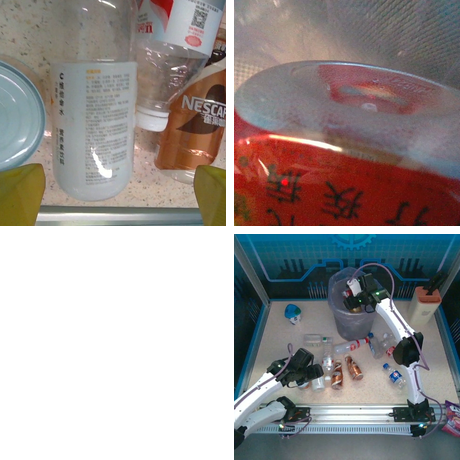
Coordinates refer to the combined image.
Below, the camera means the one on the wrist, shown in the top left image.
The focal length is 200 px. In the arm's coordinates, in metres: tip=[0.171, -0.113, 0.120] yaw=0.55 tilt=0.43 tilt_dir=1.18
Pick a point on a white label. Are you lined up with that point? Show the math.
White label: pixel (93, 127)
Spot straight below the gripper: (96, 139)
Offset right in the picture ≈ -0.002 m
Offset up in the picture ≈ 0.008 m
Picture right, in the arm's axes = (cos(yaw), sin(yaw)) = (cos(0.55), sin(0.55)) = (0.853, 0.523)
Picture up, in the arm's axes = (-sin(yaw), cos(yaw)) = (-0.523, 0.853)
Move = offset right · picture right + offset up · picture up = -0.002 · (0.853, 0.523) + 0.008 · (-0.523, 0.853) = (-0.006, 0.006) m
Goal = tip + move = (0.171, -0.113) + (-0.006, 0.006) = (0.165, -0.107) m
Length of the move = √((-0.006)² + 0.006²) = 0.008 m
Lined up (within 0.02 m)? 0.008 < 0.02, so yes
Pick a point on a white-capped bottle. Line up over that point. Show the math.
White-capped bottle: pixel (173, 45)
Spot straight below the gripper: (96, 139)
Offset right in the picture ≈ 0.060 m
Offset up in the picture ≈ 0.062 m
Picture right, in the arm's axes = (cos(yaw), sin(yaw)) = (cos(0.55), sin(0.55)) = (0.853, 0.523)
Picture up, in the arm's axes = (-sin(yaw), cos(yaw)) = (-0.523, 0.853)
Move = offset right · picture right + offset up · picture up = 0.060 · (0.853, 0.523) + 0.062 · (-0.523, 0.853) = (0.019, 0.084) m
Goal = tip + move = (0.171, -0.113) + (0.019, 0.084) = (0.190, -0.029) m
Length of the move = √(0.019² + 0.084²) = 0.086 m
Lined up already (within 0.02 m)? 0.086 ≥ 0.02, so no
